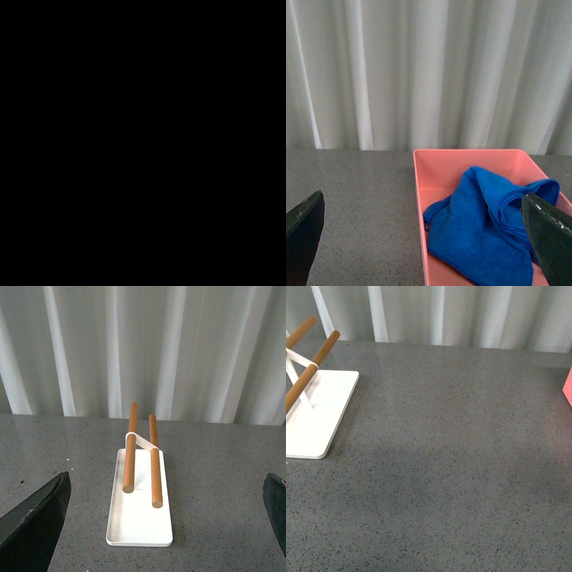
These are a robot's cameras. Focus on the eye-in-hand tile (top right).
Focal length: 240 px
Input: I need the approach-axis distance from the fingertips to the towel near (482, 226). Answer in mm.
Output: The towel near (482, 226) lies ahead of the gripper tips, along the gripper axis, by 210 mm.
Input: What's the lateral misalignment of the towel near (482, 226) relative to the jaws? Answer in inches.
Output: The lateral offset of the towel near (482, 226) from the gripper fingertips is 5.4 in right.
